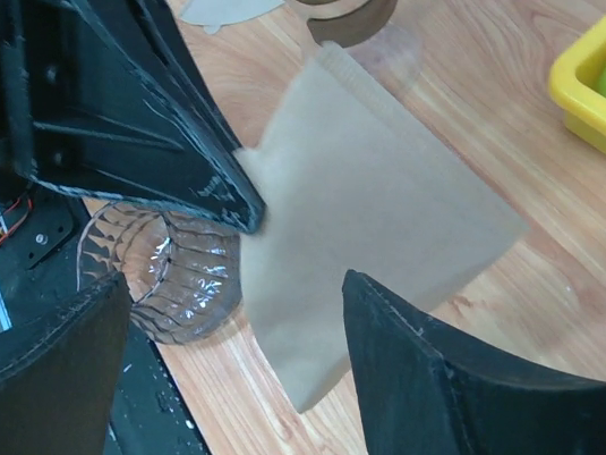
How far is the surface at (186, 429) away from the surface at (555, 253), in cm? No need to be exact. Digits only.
28
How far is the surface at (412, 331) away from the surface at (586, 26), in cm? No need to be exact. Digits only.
34
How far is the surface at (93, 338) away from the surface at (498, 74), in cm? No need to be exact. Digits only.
34
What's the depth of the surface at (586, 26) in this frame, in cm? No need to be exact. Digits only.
36
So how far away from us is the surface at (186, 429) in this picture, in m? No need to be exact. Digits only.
0.36
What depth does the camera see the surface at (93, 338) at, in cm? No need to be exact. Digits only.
11
